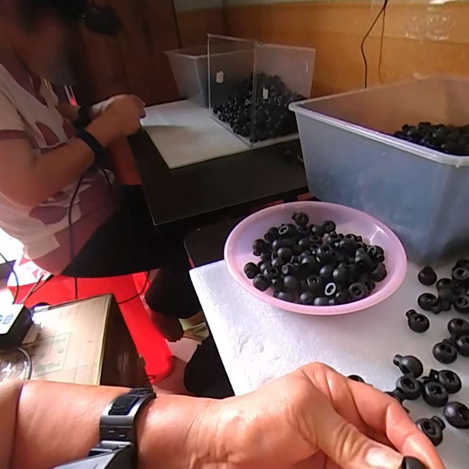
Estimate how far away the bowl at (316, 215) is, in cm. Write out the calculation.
Endpoints: (224, 257), (407, 259)
Physical span: about 21.6 cm
Span in pixels = sqrt((407 - 224)^2 + (259 - 257)^2) = 183 px
Focal length: about 330 px
Depth = focal length * physical span / span in pixels = 330 * 21.6 / 183 = 39.0 cm
